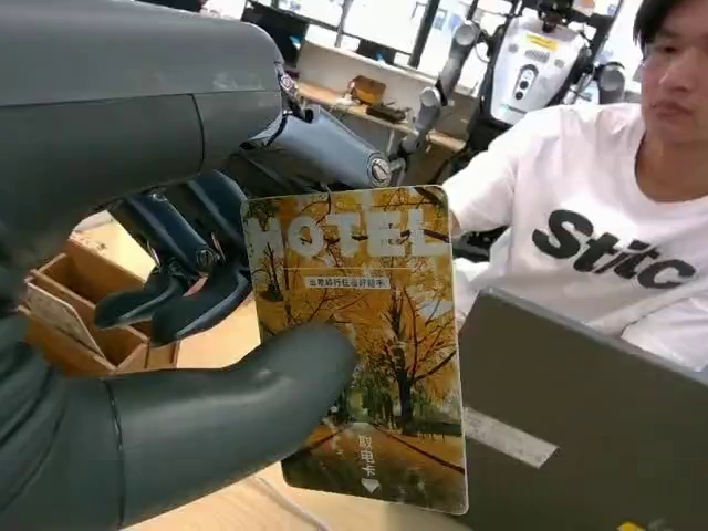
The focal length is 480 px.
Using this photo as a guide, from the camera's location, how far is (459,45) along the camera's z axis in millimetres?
1810

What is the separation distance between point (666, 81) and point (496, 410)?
0.442 metres

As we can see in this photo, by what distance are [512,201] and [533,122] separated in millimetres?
128

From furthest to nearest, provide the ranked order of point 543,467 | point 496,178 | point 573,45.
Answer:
point 573,45
point 496,178
point 543,467

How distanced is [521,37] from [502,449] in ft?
5.743

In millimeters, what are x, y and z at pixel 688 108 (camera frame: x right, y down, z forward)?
(367, -172, 530)

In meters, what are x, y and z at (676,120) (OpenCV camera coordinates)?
(0.366, -0.165, 0.548)

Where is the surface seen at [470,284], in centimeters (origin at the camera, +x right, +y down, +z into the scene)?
(22.8, 3.8, 94.6)

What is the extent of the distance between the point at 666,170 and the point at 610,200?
78mm

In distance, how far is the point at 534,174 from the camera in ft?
2.461

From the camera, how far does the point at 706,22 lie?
1.565 feet

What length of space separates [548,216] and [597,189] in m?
0.076

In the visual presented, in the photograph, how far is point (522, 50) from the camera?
5.595 feet

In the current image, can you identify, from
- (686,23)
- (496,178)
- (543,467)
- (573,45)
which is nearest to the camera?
(543,467)

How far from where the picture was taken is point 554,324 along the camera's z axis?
247mm

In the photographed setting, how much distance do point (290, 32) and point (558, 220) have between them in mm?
2583

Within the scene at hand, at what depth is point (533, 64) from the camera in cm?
170.2

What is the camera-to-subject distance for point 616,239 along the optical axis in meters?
0.683

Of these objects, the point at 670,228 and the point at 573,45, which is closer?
the point at 670,228

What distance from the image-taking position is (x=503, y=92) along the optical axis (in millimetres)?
1763

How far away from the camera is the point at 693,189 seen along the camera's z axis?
2.092ft

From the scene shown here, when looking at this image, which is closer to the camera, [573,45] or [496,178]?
[496,178]
